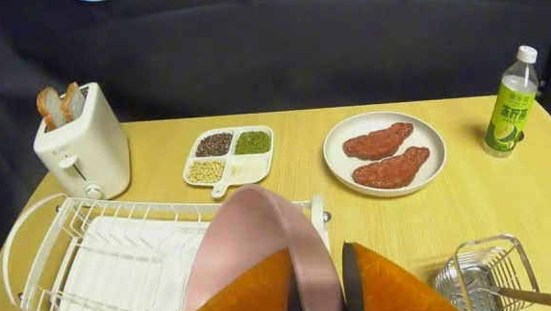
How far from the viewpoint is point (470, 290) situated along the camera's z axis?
0.920 feet

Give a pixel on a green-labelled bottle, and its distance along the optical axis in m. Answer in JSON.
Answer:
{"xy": [511, 105], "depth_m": 0.364}

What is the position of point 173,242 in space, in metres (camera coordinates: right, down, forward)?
(-0.145, 0.140, 0.411)

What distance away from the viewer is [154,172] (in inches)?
21.50

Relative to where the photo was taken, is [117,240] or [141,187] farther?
[141,187]

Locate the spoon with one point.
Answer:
(537, 298)

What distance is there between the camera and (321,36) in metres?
0.57

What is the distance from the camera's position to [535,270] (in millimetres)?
270

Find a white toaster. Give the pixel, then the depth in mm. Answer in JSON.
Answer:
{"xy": [85, 150], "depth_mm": 428}

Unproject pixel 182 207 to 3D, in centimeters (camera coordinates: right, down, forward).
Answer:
(-12.1, 7.8, 38.8)

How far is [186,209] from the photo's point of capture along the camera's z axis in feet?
1.28

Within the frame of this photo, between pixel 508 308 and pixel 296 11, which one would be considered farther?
pixel 296 11

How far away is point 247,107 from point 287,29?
0.22 m

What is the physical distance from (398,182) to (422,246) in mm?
114

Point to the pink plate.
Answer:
(267,242)

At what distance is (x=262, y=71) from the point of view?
631 millimetres

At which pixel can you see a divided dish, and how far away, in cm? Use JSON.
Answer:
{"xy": [229, 158], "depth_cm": 52.7}

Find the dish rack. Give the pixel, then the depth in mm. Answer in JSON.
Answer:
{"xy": [109, 266], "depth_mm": 388}

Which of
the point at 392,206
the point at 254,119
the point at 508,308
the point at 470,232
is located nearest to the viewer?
the point at 508,308

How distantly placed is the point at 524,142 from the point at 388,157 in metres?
0.27

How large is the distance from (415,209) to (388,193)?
4.8cm

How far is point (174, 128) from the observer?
0.65 meters

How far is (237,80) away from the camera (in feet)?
2.12
